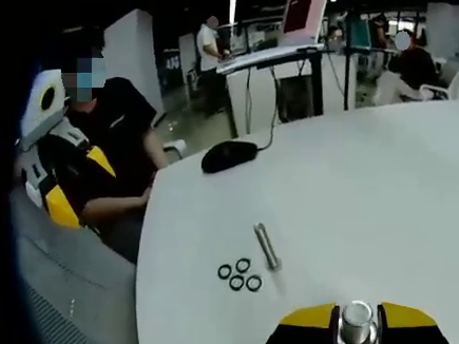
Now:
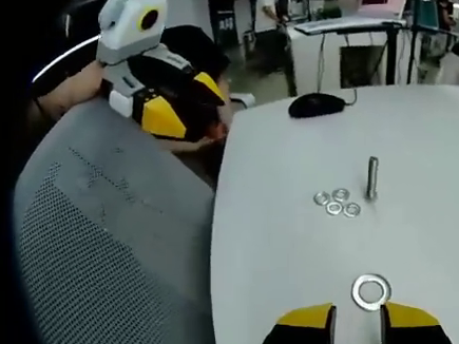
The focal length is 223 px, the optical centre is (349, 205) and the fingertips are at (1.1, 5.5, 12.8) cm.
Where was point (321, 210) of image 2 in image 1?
[225, 284]
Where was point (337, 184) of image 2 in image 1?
[240, 253]
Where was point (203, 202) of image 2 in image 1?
[126, 278]
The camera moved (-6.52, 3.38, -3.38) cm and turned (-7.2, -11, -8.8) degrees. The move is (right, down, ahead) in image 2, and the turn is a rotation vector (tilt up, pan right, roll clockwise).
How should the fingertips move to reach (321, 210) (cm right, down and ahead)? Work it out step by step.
Match in image 1: (225, 284)
Lens distortion: too large to triangulate
Depth ≈ 26.1 cm
Right of the camera = (x - centre x) × depth / focal length = (321 - 349) × 26.1 / 223 = -3.3 cm
Down from the camera = (y - centre y) × depth / focal length = (210 - 205) × 26.1 / 223 = 0.6 cm
From the fingertips = (right, down, depth) - fingertips = (-3.3, 0.6, 26.1) - (1.1, 5.5, 12.8) = (-4.4, -4.9, 13.3) cm
Between the fingers? no
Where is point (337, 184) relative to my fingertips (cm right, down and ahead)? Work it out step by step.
Match in image 1: (240, 253)
Lens distortion: too large to triangulate
Depth ≈ 28.9 cm
Right of the camera ≈ -1.7 cm
Down from the camera ≈ -2.8 cm
From the fingertips = (right, down, depth) - fingertips = (-1.7, -2.8, 28.9) - (1.1, 5.5, 12.8) = (-2.8, -8.3, 16.1) cm
Between the fingers? no
